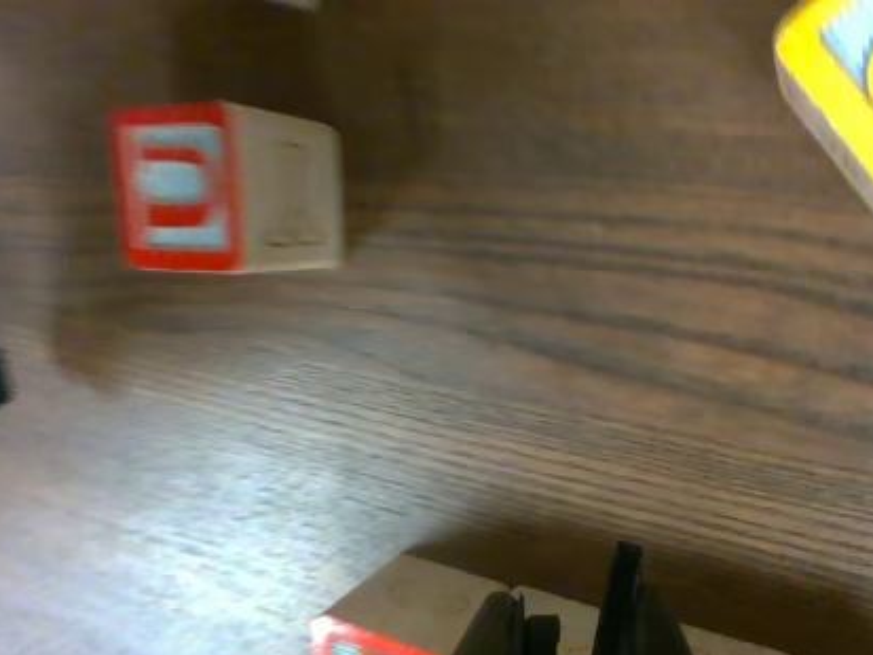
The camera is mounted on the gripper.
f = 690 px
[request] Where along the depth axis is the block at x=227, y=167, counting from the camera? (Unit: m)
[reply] 0.123 m.
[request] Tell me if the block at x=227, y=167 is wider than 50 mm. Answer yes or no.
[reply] No.
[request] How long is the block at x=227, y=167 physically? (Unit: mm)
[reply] 42 mm.
